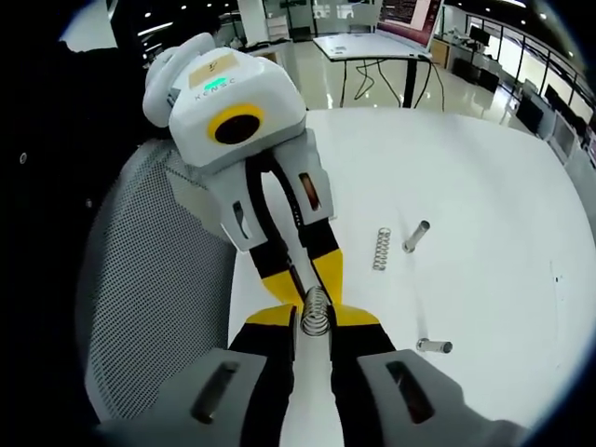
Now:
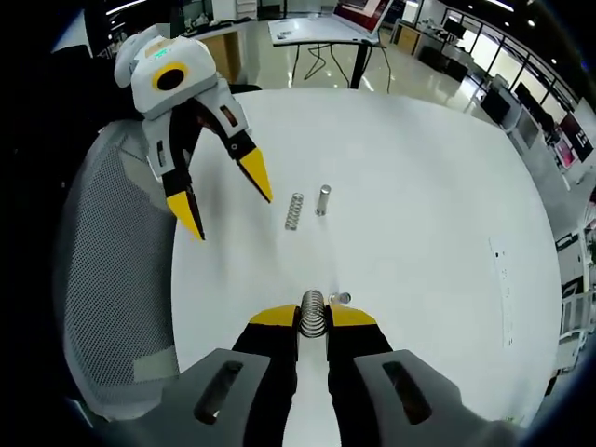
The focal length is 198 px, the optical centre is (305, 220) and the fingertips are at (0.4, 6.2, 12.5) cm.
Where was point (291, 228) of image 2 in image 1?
[380, 269]
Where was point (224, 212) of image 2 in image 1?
[298, 247]
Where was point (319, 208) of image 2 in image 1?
[408, 244]
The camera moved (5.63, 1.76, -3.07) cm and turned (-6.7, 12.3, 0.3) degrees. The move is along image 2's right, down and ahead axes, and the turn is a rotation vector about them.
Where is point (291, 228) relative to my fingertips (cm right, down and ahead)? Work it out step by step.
Same point in image 1: (380, 269)
Lens distortion: small
With the camera's turn undone = (380, 269) rotated by (6.7, -12.3, -0.3) degrees = (334, 243)
Shift in x = 334 − 291 = 43 px
Pixels from centre = 334 − 305 = 29 px
Depth = (focal length × move right − pixels from centre × move ahead) ÷ shift = (198 × 5.63 − 29 × (-3.07)) ÷ 43 = (1114.74 − (-89.03)) ÷ 43 = 1203.77 ÷ 43 = 28.0 cm
Right of the camera = (x − centre x) × depth ÷ focal length = (291 − 305) × 28.0 ÷ 198 = -2.0 cm
Down from the camera = (y − centre y) × depth ÷ focal length = (228 − 220) × 28.0 ÷ 198 = 1.1 cm
From the fingertips = (right, down, depth) − fingertips = (-2.0, 1.1, 28.0) − (0.4, 6.2, 12.5) = (-2.4, -5.1, 15.5) cm
Between the fingers? no
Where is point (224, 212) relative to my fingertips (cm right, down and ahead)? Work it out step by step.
Same point in image 1: (298, 247)
Lens distortion: too large to triangulate
Depth ≈ 27.6 cm
Right of the camera ≈ -11.9 cm
Down from the camera ≈ -1.2 cm
From the fingertips = (right, down, depth) − fingertips = (-11.9, -1.2, 27.6) − (0.4, 6.2, 12.5) = (-12.3, -7.4, 15.1) cm
Between the fingers? no
